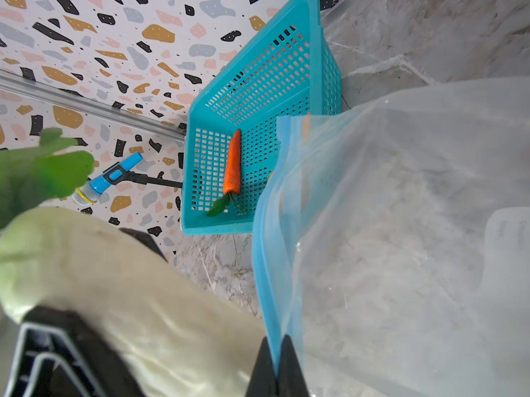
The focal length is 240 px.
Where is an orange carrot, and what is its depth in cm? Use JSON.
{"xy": [232, 171], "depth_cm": 50.1}
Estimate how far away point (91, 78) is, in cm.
59.1
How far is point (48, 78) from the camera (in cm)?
59.3
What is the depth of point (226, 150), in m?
0.54
